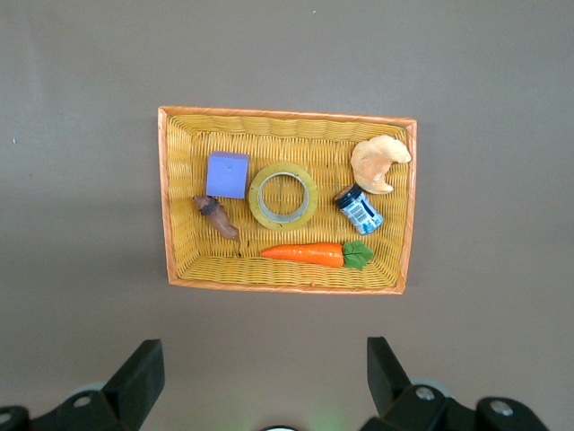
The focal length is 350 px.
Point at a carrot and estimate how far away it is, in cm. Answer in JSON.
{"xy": [353, 255], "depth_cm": 57.7}
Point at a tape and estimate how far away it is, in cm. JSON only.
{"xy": [278, 222], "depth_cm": 56.5}
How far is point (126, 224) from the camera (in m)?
0.598
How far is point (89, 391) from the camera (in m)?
0.109
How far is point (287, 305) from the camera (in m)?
0.627
